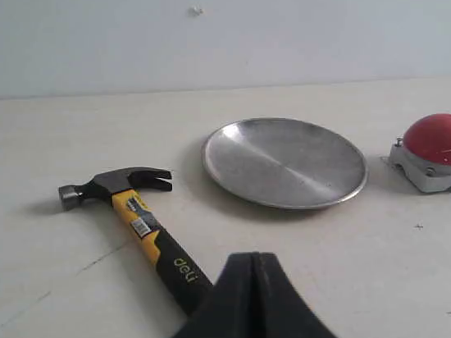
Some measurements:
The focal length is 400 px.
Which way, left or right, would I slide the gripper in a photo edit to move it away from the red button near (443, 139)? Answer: left
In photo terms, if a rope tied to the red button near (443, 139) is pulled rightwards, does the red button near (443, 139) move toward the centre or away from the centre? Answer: away from the centre
